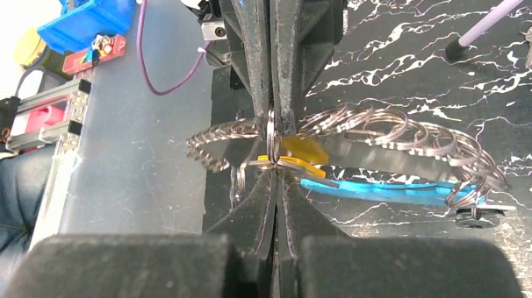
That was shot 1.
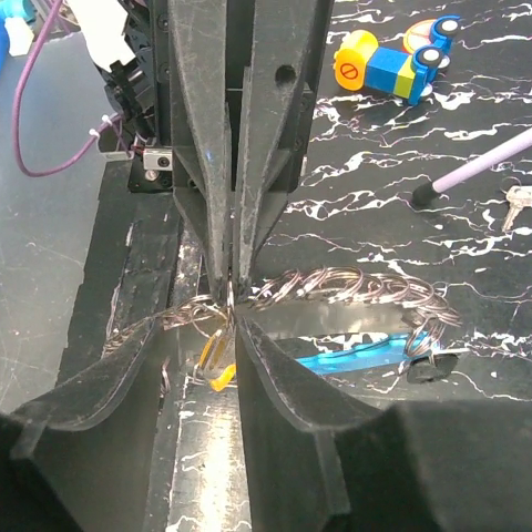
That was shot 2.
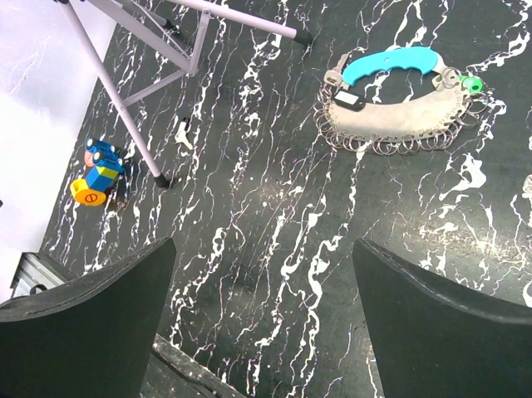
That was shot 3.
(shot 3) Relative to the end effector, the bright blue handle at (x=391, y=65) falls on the right.
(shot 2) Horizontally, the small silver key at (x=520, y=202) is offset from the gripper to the right.
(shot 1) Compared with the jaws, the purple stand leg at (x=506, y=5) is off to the right.
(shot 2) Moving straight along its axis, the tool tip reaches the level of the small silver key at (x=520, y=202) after 258 mm.
